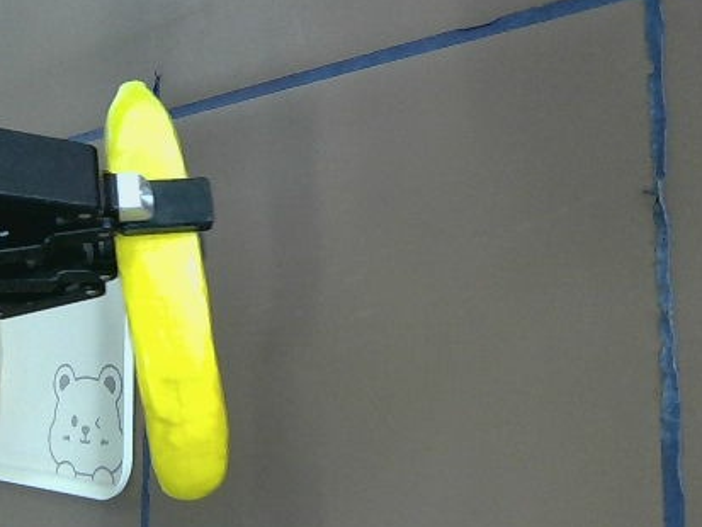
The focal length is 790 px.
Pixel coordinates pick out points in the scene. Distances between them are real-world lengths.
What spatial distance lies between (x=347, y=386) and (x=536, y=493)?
5.40 inches

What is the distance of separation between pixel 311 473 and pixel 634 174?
0.913 ft

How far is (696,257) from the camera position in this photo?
1.314 ft

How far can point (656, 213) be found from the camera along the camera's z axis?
0.41 metres

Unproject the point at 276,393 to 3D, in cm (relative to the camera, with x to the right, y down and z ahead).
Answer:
(-5.3, 9.2, 55.4)

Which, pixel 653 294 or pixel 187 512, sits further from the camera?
pixel 187 512

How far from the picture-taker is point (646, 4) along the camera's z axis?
423 millimetres

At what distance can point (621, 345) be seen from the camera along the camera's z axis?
16.49 inches

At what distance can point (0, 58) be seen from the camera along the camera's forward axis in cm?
81.7

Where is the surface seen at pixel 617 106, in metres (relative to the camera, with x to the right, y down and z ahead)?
(0.141, -0.083, 0.428)

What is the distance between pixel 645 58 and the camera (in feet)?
1.38

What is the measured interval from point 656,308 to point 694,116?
98 millimetres

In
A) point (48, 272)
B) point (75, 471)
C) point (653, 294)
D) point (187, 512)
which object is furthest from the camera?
point (75, 471)

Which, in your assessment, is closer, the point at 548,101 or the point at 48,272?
the point at 48,272

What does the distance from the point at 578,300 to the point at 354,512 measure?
199 millimetres

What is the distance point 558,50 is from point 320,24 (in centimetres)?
18.0

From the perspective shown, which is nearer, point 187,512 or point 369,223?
point 369,223

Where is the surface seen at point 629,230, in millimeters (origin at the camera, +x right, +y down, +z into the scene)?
(144, -17, 420)

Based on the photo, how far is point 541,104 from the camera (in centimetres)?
45.3

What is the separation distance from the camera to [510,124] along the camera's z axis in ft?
1.52

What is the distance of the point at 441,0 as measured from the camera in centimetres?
49.7

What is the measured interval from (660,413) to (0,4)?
76.8cm

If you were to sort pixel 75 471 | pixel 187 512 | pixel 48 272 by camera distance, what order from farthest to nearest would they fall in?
1. pixel 75 471
2. pixel 187 512
3. pixel 48 272
